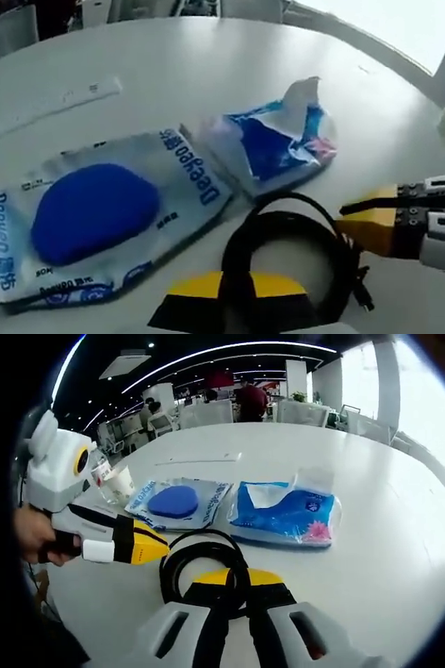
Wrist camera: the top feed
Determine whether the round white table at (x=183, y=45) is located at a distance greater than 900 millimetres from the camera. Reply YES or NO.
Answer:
NO
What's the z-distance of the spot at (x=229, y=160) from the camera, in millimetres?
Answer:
roughly 203 millimetres
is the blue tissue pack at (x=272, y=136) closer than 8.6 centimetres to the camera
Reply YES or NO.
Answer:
NO
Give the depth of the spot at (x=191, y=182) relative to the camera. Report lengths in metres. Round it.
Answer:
roughly 0.18 metres
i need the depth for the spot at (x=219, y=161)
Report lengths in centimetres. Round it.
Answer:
roughly 21 centimetres
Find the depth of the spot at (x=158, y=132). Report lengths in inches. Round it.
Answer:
roughly 8 inches
